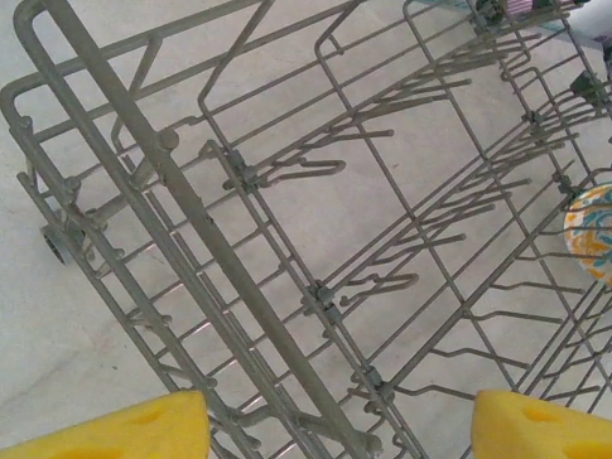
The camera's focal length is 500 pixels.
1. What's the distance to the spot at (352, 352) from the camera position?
39.8 cm.
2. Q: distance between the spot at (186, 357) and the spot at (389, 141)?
32.1 cm.
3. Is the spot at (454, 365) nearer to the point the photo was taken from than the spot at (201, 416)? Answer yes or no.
No.
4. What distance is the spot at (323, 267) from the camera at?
39.7 cm.
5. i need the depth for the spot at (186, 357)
18.1 cm.
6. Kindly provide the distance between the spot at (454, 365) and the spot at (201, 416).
39.0 cm.
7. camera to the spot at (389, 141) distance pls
45.0 cm.
